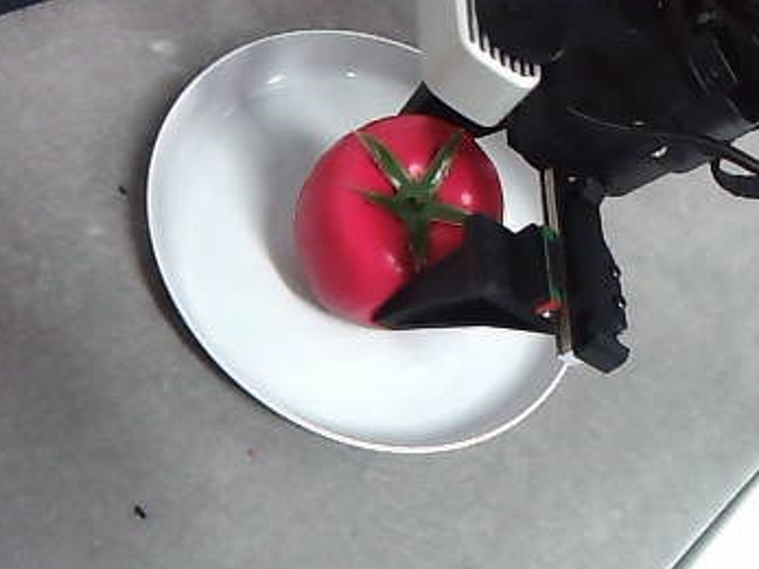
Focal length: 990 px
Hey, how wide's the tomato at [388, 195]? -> 5.5 centimeters
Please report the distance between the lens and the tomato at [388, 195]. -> 35.3 centimeters
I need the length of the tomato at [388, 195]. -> 7.9 centimeters
